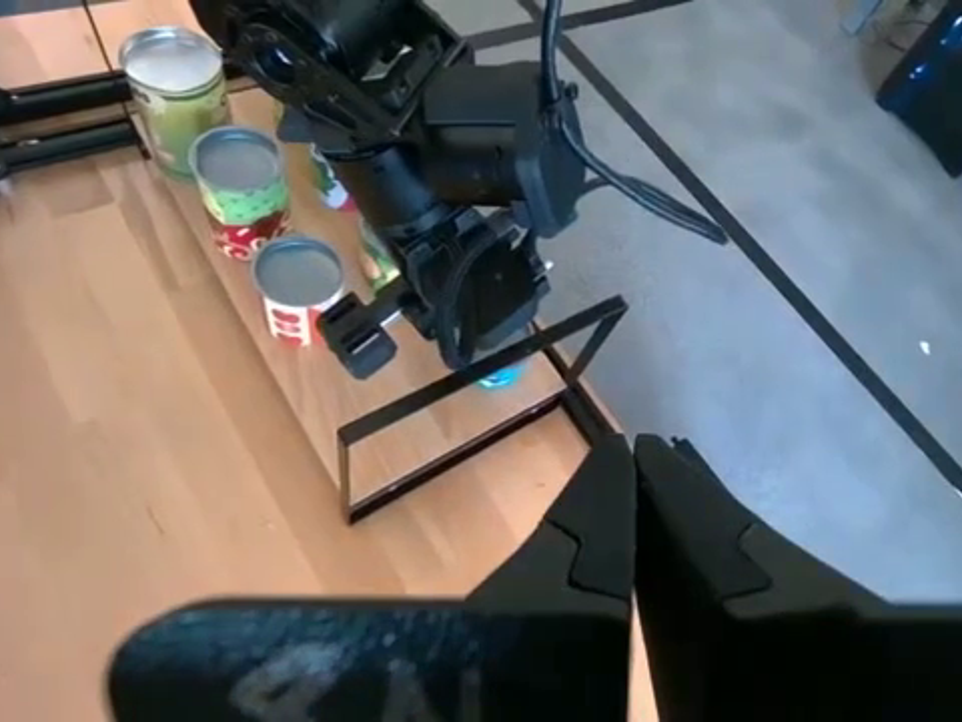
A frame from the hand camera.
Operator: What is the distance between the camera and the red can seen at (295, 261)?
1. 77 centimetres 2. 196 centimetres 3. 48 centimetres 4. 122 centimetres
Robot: 3.
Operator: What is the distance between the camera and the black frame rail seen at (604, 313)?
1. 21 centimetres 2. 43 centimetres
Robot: 2.
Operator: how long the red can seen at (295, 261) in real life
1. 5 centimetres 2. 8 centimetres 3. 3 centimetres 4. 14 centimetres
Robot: 2.
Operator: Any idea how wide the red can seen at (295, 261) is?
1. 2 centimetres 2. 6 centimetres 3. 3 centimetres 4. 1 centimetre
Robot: 2.
